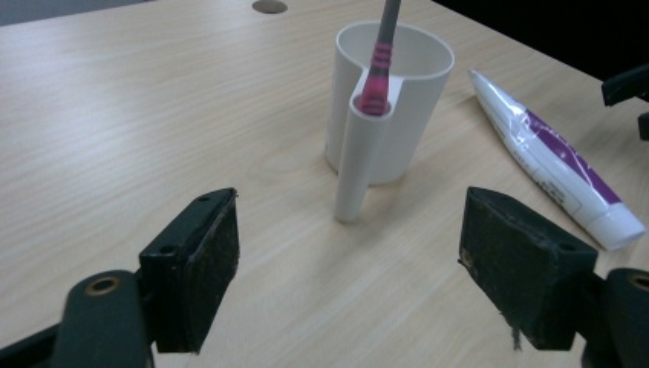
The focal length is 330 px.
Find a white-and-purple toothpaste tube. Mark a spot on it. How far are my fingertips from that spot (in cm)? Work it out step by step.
Where the fingertips would meet: pixel (352, 206), depth: about 11.4 cm
White-and-purple toothpaste tube: pixel (551, 154), depth: about 27.5 cm
Forward = object depth - fingertip depth = 27.5 - 11.4 = 16.1 cm
Right of the fingertips: about 17.9 cm
Down from the fingertips: about -3.3 cm
Distance = sqrt(forward^2 + right^2 + down^2) = sqrt(16.1^2 + 17.9^2 + (-3.3)^2) = 24.3 cm
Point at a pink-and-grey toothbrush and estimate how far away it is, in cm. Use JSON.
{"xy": [380, 52], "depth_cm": 14.1}
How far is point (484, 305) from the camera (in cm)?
20.7
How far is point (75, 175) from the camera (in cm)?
23.7
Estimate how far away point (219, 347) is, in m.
0.175
